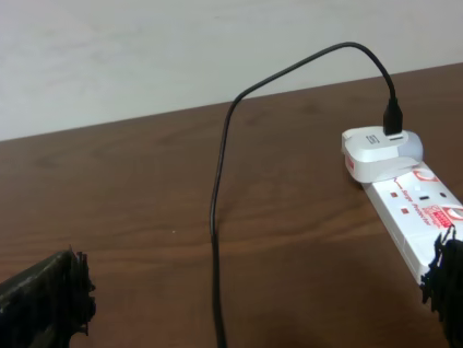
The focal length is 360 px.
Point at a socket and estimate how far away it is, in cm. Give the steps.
Location: (418, 206)
Edges: (394, 241), (460, 203)
Apparent size = sqrt((460 - 394)**2 + (241 - 203)**2) = 76 px
True size ~ 6.7 cm
Distance from the camera = focal length * true size / apparent size = 360 * 6.7 / 76 = 31.7 cm
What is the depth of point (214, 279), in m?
0.300
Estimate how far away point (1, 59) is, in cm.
56.5
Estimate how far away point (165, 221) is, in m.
0.374
